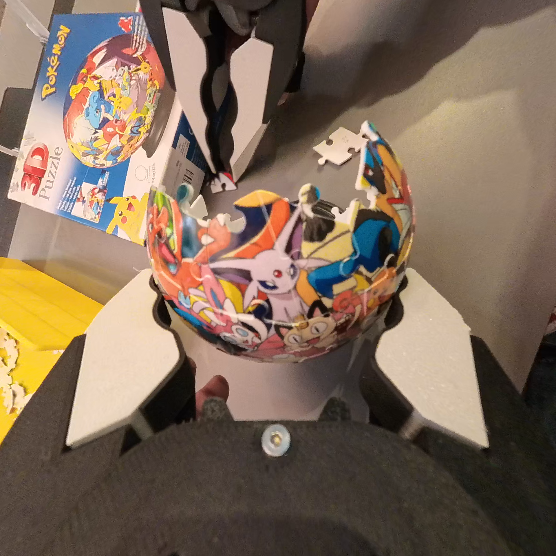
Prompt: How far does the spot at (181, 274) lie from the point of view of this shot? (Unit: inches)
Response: Estimated at 3.2 in.

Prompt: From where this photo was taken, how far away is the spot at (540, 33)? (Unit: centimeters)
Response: Estimated at 15.2 cm.

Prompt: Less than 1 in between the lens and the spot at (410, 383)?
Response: No

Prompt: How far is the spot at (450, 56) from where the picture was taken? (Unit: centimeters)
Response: It's roughly 16.8 cm from the lens.

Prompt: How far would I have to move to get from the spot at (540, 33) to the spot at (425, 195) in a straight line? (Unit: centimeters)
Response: Close to 12.0 cm.

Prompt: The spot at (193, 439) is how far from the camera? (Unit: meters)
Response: The camera is 0.049 m from the spot at (193, 439).

